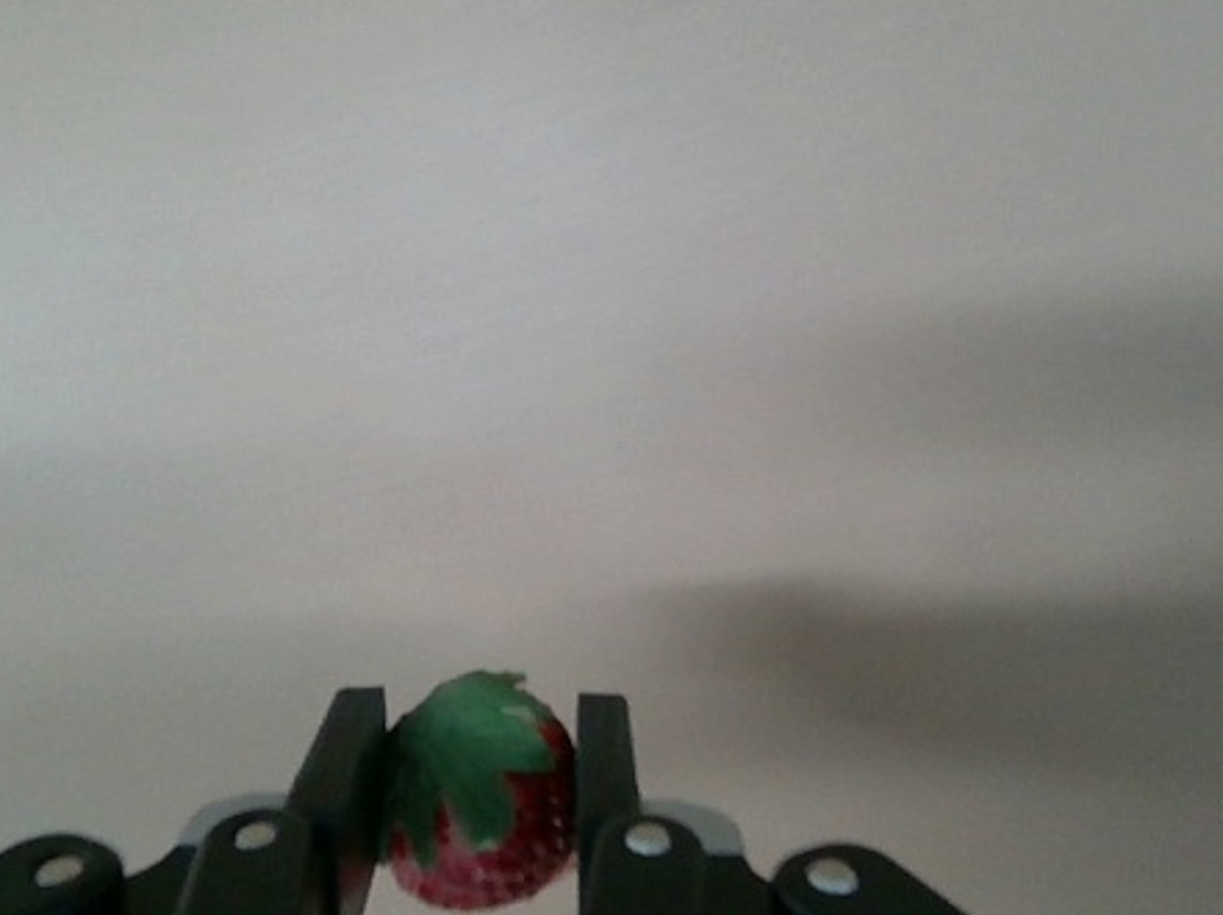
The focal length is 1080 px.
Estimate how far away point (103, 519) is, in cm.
28.1
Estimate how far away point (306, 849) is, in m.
0.11
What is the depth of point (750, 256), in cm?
22.7
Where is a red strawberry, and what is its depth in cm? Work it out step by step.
Location: (478, 819)
Opposite edges: (478, 672), (478, 908)
Size in pixels = 908 − 672 = 236 px
Real size ≈ 3.1 cm
Depth = focal length × real size / size in pixels = 1080 × 3.1 / 236 = 14.2 cm
